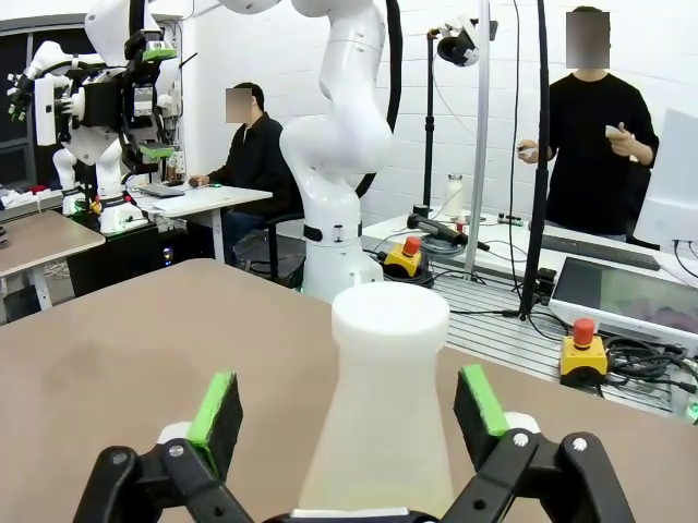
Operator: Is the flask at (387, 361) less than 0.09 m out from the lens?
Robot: no
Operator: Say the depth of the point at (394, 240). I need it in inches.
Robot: roughly 44.4 in
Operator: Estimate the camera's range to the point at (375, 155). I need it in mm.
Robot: roughly 638 mm
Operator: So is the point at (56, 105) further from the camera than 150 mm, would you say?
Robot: yes
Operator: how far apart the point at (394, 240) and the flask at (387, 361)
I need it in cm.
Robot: roughly 98.9 cm
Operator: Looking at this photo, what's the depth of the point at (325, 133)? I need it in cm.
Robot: roughly 65.5 cm
